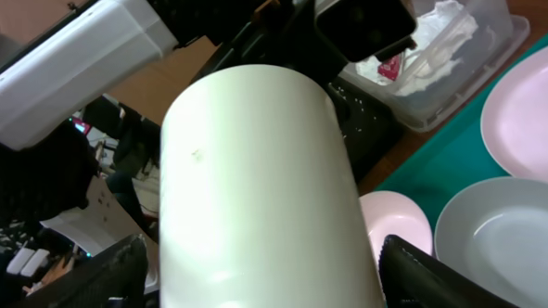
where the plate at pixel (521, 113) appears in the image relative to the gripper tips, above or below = above
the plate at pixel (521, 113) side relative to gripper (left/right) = right
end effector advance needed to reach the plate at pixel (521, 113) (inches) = 9.4
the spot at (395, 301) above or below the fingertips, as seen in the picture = below
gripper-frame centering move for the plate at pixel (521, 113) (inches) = 11.2 right, 1.5 down
